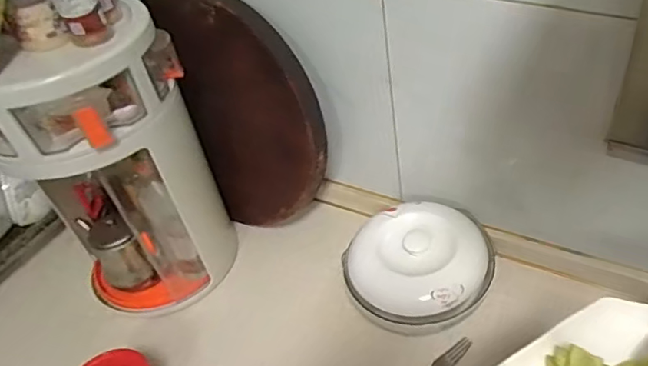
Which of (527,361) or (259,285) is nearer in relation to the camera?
(527,361)

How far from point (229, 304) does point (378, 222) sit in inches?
10.53

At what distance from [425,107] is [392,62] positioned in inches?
3.16

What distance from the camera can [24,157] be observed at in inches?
27.18

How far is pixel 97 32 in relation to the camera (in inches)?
26.85

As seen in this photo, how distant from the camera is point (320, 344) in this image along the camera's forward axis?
782 mm

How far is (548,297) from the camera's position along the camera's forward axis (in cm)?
79.7

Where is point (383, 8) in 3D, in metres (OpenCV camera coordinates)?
(0.080, -0.226, 0.700)

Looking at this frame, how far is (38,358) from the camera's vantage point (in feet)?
2.985

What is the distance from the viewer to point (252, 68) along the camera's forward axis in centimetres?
78.7

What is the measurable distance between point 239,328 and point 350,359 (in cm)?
18.0

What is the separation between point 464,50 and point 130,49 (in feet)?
1.323

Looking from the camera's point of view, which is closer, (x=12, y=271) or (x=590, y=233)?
(x=590, y=233)

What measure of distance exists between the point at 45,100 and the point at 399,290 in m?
0.468

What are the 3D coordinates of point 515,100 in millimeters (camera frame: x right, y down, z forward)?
(267, -115, 716)

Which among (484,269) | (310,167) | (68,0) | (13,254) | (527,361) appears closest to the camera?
(527,361)

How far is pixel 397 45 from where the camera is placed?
0.735m

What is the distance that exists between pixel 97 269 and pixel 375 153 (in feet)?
1.562

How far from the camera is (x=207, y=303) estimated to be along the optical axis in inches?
35.00

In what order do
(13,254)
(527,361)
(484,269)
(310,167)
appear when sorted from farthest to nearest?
1. (13,254)
2. (310,167)
3. (484,269)
4. (527,361)

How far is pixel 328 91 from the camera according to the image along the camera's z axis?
2.855 feet

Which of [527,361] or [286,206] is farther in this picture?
[286,206]

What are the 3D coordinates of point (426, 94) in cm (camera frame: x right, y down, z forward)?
(15.0, -12.7, 76.5)
